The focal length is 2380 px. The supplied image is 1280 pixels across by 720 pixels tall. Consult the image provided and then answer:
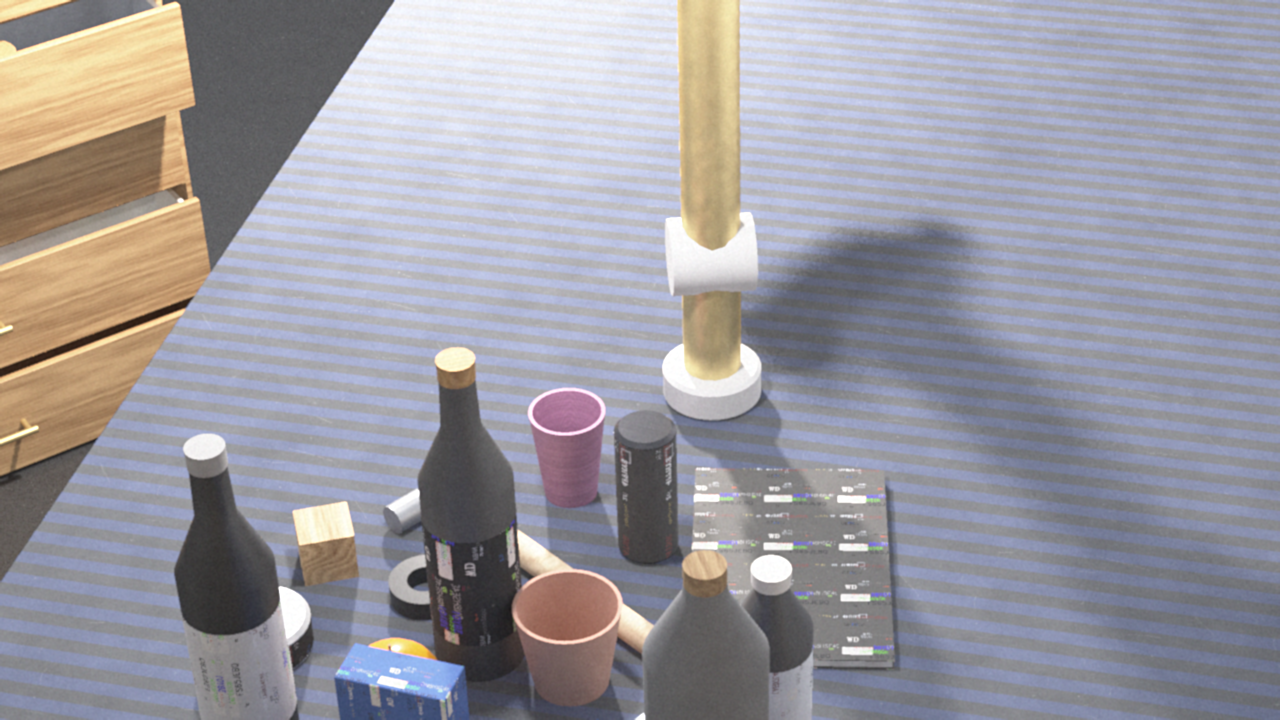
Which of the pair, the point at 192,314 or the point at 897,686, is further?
the point at 192,314

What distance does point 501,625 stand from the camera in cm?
192.9

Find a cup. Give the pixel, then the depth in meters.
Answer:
(568, 619), 1.961 meters

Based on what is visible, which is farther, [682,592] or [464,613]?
[464,613]

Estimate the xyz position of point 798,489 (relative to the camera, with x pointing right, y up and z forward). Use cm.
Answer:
(14.2, -11.6, 213.1)

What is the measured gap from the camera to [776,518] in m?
2.10

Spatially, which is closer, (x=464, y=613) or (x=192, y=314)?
(x=464, y=613)

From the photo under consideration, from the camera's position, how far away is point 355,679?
5.620 feet

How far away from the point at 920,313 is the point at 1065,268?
0.562ft

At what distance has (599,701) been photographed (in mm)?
1935

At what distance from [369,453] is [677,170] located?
1.859 ft

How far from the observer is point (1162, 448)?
2.18 meters

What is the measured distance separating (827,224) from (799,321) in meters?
0.18

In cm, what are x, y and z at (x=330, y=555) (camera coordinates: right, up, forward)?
(-26.6, -16.8, 204.4)

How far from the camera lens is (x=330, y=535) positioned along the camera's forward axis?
2039 millimetres

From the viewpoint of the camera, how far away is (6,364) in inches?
135.81

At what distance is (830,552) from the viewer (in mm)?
2060

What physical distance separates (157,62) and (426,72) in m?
0.67

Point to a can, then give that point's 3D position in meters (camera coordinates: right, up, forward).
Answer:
(646, 486), at (0.005, -0.107, 2.013)
